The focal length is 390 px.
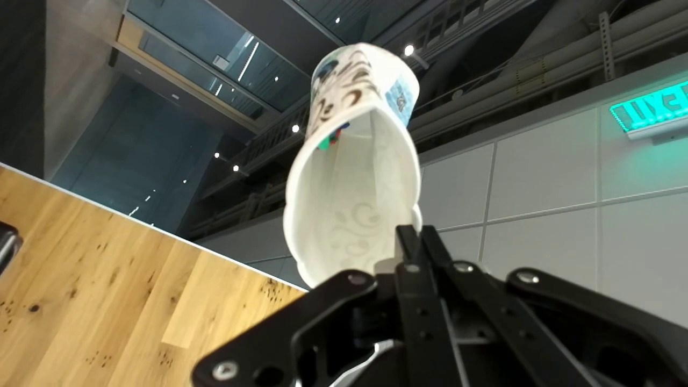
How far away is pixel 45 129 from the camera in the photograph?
3.606 m

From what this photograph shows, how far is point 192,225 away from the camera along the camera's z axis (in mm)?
5156

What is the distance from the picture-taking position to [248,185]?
206.58 inches

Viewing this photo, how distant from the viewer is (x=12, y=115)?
2845 millimetres

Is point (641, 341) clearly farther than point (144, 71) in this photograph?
No

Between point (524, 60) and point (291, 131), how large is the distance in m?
2.898

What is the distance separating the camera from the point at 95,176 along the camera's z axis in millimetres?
4583

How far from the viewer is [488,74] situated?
2568mm

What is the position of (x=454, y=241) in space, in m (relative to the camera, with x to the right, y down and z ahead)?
(0.546, 0.230, 1.999)

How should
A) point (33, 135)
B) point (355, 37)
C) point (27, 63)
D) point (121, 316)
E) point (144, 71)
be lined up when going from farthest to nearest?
point (144, 71)
point (355, 37)
point (33, 135)
point (27, 63)
point (121, 316)

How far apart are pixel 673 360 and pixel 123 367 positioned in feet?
5.496

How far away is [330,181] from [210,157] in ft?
18.189

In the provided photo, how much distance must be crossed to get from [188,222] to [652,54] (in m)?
4.882

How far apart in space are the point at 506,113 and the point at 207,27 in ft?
10.930

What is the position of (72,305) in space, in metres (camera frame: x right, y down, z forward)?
(-0.936, 0.371, 1.344)

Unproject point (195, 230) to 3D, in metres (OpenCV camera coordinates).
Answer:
(-1.984, 0.454, 5.179)

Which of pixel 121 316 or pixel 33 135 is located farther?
pixel 33 135

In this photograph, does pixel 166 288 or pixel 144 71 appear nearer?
pixel 166 288

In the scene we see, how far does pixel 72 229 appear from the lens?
1.374 metres

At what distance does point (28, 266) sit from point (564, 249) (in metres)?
1.896

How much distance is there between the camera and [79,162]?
14.784ft

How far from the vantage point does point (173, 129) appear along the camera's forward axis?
5141mm

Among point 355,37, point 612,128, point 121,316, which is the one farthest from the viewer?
point 355,37
